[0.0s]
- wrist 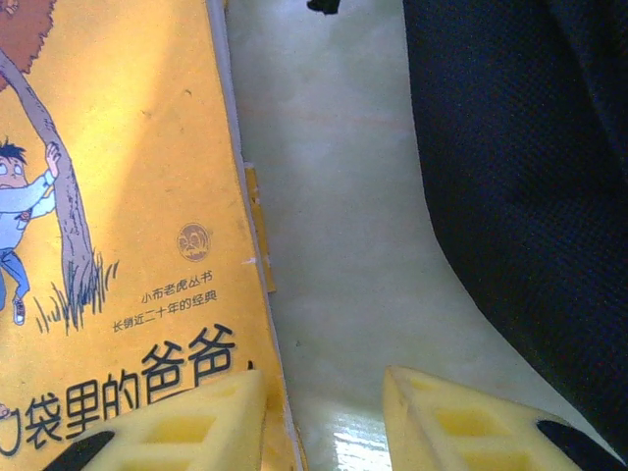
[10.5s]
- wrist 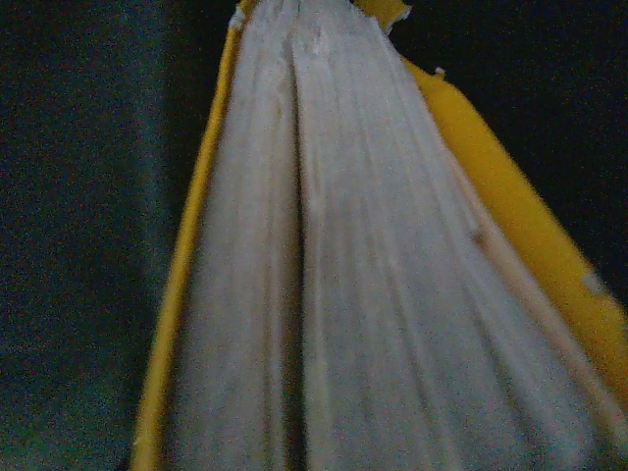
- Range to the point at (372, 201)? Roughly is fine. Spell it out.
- Ten centimetres.
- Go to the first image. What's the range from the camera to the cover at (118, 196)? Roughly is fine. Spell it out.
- Eleven centimetres.
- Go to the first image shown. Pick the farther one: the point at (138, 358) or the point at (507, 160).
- The point at (138, 358).
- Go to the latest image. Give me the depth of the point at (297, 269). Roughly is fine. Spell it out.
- Nine centimetres.
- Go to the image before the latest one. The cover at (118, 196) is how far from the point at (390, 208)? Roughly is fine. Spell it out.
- Eight centimetres.
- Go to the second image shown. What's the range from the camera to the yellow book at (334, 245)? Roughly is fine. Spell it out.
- Nine centimetres.
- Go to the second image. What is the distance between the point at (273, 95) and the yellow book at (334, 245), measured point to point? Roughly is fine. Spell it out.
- Five centimetres.
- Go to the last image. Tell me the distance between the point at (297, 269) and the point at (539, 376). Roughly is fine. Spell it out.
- Six centimetres.
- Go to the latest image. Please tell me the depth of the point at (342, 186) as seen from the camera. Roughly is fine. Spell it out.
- Ten centimetres.
